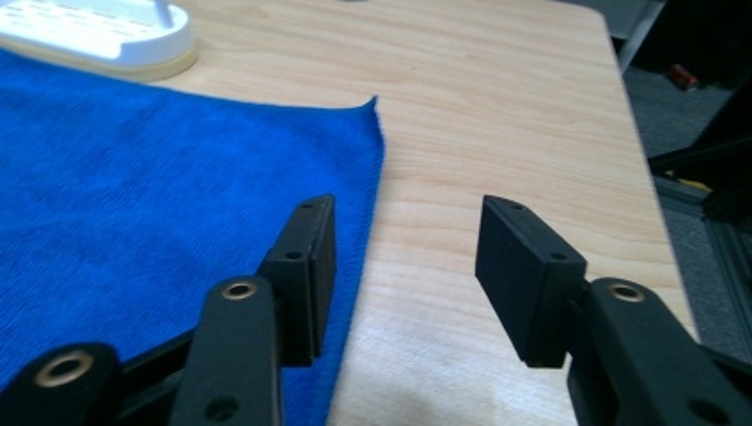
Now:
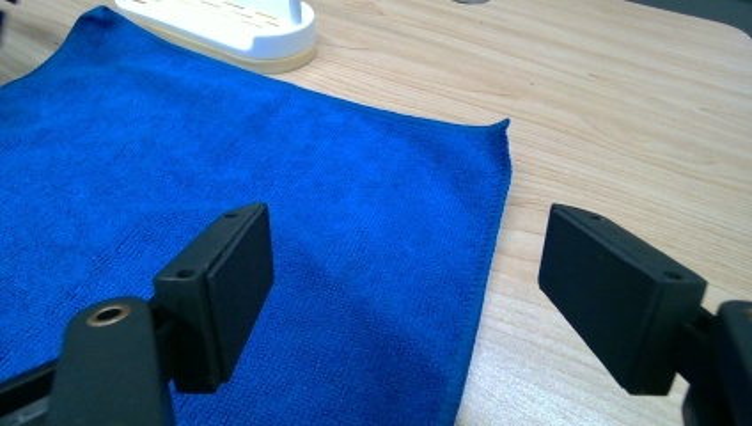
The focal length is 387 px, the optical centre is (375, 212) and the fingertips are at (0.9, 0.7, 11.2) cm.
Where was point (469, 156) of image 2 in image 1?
[347, 137]
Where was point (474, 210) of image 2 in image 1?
[354, 186]
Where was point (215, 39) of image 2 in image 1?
[81, 50]
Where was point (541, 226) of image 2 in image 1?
[421, 195]
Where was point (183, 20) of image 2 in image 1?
[45, 33]
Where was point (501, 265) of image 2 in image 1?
[384, 235]
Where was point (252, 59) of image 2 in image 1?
[125, 67]
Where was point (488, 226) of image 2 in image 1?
[367, 198]
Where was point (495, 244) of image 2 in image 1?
[373, 214]
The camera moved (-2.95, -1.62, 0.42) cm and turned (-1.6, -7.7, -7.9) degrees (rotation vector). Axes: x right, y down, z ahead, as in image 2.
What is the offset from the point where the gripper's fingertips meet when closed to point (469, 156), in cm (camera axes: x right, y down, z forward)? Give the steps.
In image 1: (347, 137)
Lens distortion: small
With the camera's turn undone = (347, 137) rotated by (1.6, 7.7, 7.9) degrees = (410, 126)
Disparity in x = 410 - 469 = -59 px
Pixels from centre = 410 - 375 = 35 px
Depth = (focal length · move right - pixels from centre · move ahead) / disparity = (387 · (-2.95) - 35 · 0.42) / (-59) = (-1141.65 - 14.7) / (-59) = -1156.35 / (-59) = 19.6 cm
Right of the camera = (x - centre x) · depth / focal length = (469 - 375) · 19.6 / 387 = 4.8 cm
Down from the camera = (y - centre y) · depth / focal length = (156 - 212) · 19.6 / 387 = -2.8 cm
Offset = (right, down, depth) - fingertips = (4.8, -2.8, 19.6) - (0.9, 0.7, 11.2) = (3.9, -3.5, 8.4) cm
Between the fingers? no
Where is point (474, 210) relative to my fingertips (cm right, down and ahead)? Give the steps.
In image 1: (354, 186)
Lens distortion: small
With the camera's turn undone = (354, 186) rotated by (1.6, 7.7, 7.9) degrees = (410, 176)
Disparity in x = 410 - 474 = -64 px
Pixels from centre = 410 - 375 = 35 px
Depth = (focal length · move right - pixels from centre · move ahead) / disparity = (387 · (-2.95) - 35 · 0.42) / (-64) = (-1141.65 - 14.7) / (-64) = -1156.35 / (-64) = 18.1 cm
Right of the camera = (x - centre x) · depth / focal length = (474 - 375) · 18.1 / 387 = 4.6 cm
Down from the camera = (y - centre y) · depth / focal length = (210 - 212) · 18.1 / 387 = -0.1 cm
Offset = (right, down, depth) - fingertips = (4.6, -0.1, 18.1) - (0.9, 0.7, 11.2) = (3.7, -0.8, 6.9) cm
Between the fingers? no
